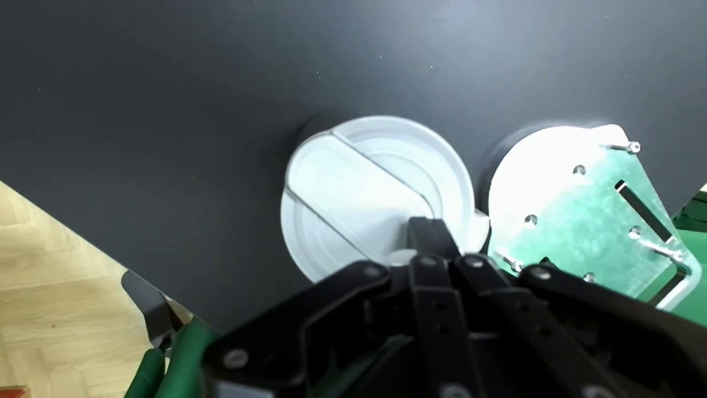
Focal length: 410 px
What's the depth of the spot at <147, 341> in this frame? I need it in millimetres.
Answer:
1197 millimetres.
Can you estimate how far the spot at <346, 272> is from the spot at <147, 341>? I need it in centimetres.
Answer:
130.0 centimetres.
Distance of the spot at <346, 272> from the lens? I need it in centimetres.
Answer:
11.9 centimetres.
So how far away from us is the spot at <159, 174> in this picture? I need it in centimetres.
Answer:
38.9 centimetres.
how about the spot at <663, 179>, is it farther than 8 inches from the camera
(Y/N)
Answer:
Y.
